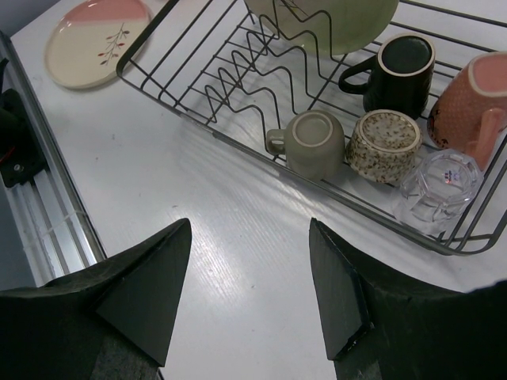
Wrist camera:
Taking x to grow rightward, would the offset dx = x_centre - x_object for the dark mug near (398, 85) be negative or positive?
Negative.
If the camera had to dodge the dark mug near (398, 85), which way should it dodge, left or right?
Left.
